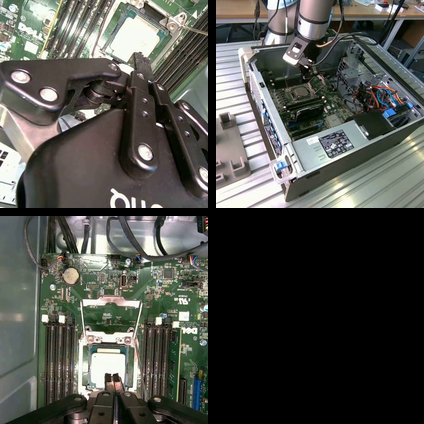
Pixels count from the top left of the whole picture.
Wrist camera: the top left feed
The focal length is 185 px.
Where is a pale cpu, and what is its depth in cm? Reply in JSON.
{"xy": [136, 36], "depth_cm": 19.5}
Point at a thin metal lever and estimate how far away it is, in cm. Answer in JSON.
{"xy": [206, 33], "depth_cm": 15.3}
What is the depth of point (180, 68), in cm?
22.5
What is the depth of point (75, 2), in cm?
17.8
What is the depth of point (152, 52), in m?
0.213
